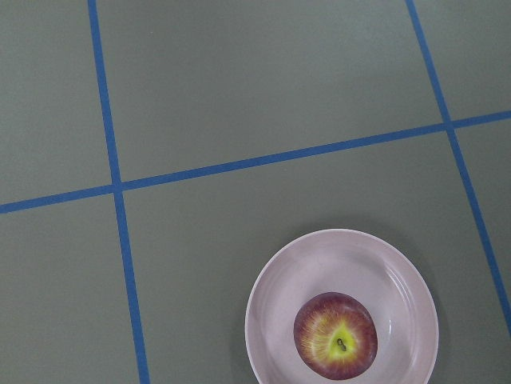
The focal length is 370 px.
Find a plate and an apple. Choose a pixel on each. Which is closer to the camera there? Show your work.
Plate: pixel (348, 262), depth ~ 41.5 cm
Apple: pixel (336, 340), depth ~ 33.4 cm
Compare the depths: 33.4 < 41.5
Closer: apple
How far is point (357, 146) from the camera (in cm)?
44.6
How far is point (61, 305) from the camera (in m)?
0.40
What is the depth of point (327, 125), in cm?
44.9
